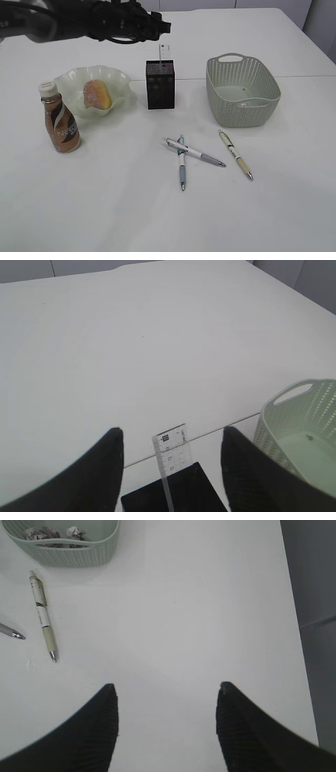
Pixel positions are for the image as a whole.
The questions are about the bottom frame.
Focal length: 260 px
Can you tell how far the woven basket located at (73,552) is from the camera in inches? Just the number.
14.2
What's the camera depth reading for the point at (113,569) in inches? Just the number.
17.2
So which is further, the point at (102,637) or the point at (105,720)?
point at (102,637)
